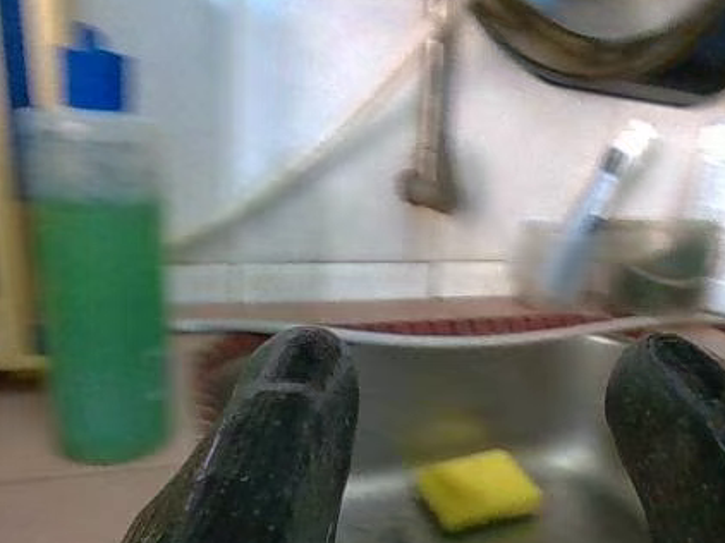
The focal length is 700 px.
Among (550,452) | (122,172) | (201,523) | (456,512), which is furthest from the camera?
(550,452)

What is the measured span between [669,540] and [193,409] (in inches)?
14.88

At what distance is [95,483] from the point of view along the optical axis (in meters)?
0.345

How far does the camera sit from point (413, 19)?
61.2 centimetres

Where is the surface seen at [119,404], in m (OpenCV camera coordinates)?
(-0.121, 0.067, 0.357)

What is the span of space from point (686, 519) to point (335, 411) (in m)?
0.043

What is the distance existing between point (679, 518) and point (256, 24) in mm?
567

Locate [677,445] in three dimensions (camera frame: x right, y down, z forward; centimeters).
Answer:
(3.7, 2.1, 7.7)

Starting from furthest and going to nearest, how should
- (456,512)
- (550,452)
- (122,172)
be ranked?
1. (550,452)
2. (456,512)
3. (122,172)

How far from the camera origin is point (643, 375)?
9.1cm

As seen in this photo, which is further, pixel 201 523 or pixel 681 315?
pixel 681 315

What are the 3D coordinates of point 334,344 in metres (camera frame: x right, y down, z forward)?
(-0.004, 0.010, 0.099)

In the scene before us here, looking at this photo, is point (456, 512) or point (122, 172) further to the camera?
point (456, 512)

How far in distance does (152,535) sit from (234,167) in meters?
0.554

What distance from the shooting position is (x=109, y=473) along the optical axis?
1.162 ft

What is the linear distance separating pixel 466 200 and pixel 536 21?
172 mm

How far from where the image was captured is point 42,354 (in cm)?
41.3

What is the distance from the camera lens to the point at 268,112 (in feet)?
1.961

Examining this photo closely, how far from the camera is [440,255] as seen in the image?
678 millimetres

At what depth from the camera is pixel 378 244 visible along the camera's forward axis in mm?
656

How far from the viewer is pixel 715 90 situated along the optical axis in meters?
0.682

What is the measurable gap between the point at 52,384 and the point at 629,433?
33.3 centimetres
